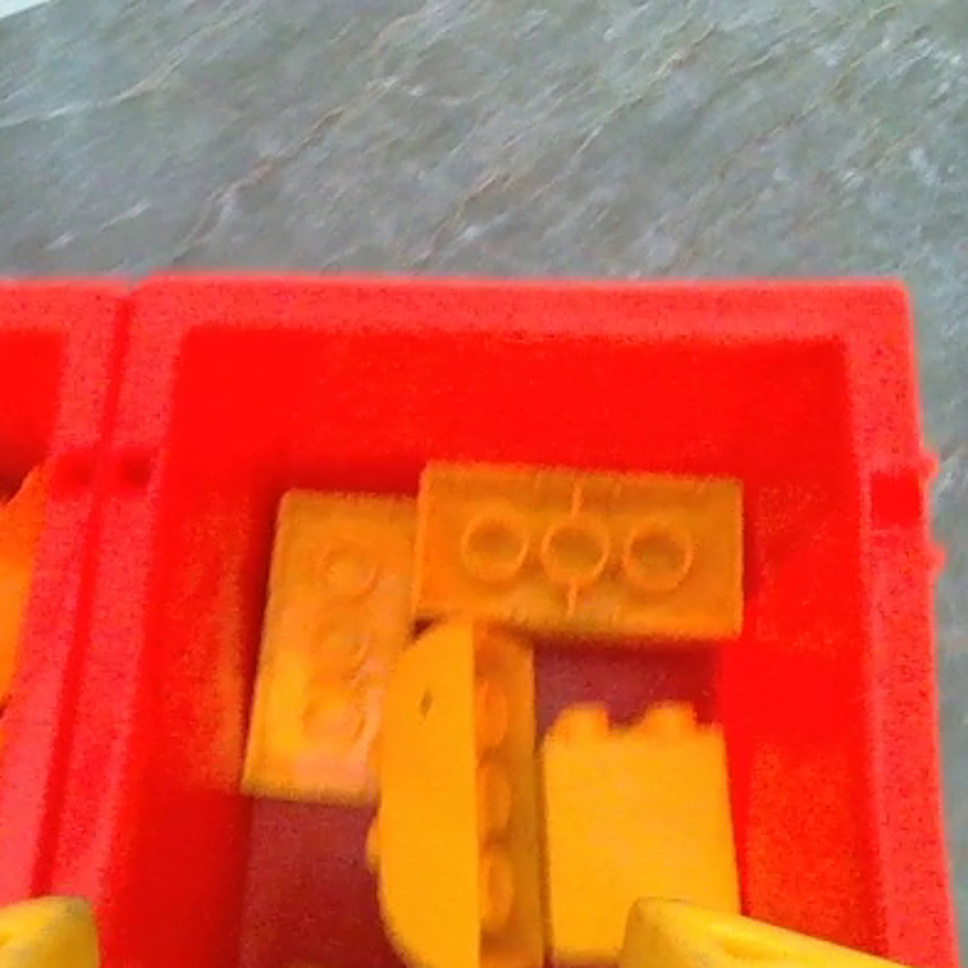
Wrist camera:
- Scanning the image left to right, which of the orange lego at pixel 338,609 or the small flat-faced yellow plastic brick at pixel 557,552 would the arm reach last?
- the small flat-faced yellow plastic brick
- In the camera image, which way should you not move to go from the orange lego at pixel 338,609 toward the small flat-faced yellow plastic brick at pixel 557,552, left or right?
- left
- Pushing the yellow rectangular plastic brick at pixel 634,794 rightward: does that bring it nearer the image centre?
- no
